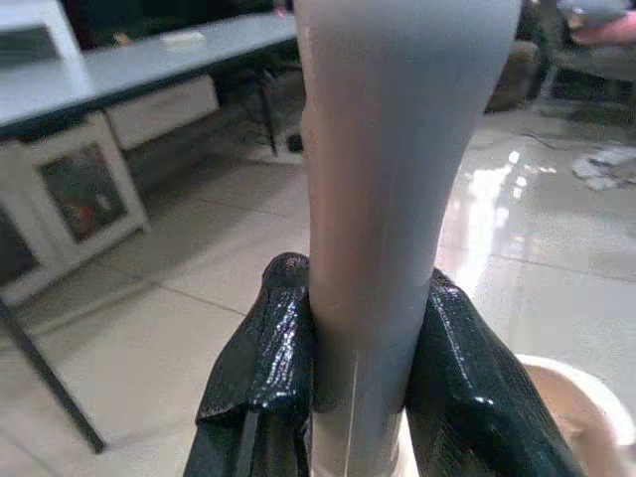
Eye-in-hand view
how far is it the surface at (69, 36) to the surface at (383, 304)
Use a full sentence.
The surface at (69, 36) and the surface at (383, 304) sit about 147.3 centimeters from each other.
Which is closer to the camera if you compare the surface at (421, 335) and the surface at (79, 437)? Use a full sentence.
For the surface at (421, 335) versus the surface at (79, 437), closer to the camera is the surface at (421, 335).
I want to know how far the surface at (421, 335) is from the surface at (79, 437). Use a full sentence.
The estimated distance from the surface at (79, 437) to the surface at (421, 335) is 103.2 centimeters.
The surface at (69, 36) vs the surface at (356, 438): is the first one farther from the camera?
yes
